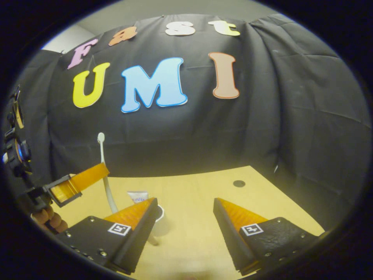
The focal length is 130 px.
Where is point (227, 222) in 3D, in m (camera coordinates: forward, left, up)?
(0.081, -0.035, -0.081)

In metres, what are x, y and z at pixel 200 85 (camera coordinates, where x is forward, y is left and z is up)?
(0.539, -0.065, 0.295)

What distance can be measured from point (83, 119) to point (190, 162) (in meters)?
0.704

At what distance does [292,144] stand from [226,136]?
0.358 metres

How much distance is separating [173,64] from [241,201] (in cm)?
72.7

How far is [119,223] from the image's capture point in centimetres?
6.9

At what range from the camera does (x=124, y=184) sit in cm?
47.5

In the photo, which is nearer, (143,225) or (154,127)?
(143,225)

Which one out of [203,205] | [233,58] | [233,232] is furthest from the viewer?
[233,58]

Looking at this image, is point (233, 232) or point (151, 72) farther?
point (151, 72)

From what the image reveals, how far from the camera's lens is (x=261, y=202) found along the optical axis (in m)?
0.308

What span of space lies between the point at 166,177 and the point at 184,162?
0.132m

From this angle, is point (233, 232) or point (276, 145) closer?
point (233, 232)

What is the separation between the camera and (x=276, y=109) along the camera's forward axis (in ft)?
1.702

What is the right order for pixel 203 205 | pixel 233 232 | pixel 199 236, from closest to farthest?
pixel 233 232 < pixel 199 236 < pixel 203 205

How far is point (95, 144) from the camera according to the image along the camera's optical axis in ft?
1.919

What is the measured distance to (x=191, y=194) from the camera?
0.412m

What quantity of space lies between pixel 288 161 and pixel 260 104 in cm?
36.9

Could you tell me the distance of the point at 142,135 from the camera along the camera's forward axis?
587mm

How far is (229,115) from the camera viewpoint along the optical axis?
1.890 feet

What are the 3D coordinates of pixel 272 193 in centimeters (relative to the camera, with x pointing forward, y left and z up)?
(33.1, -31.1, -21.6)

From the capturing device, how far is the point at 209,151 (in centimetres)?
61.0

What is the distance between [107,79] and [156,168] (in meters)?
0.637
